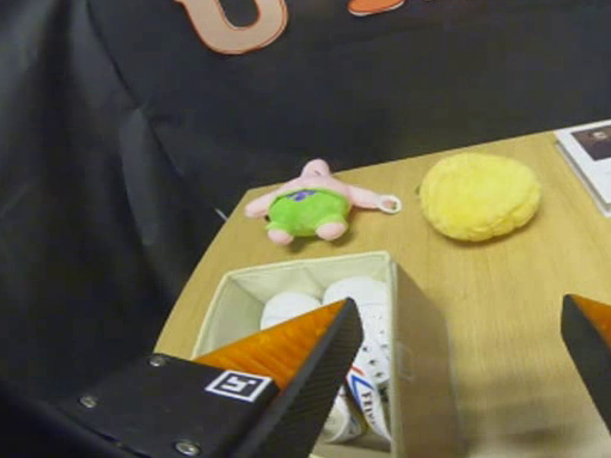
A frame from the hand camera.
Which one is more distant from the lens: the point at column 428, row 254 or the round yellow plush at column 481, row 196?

point at column 428, row 254

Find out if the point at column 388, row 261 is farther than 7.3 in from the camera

Yes

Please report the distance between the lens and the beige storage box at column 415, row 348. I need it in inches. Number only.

10.3

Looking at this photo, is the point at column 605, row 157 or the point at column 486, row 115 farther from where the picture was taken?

point at column 486, row 115

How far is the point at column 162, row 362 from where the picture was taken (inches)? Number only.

4.1

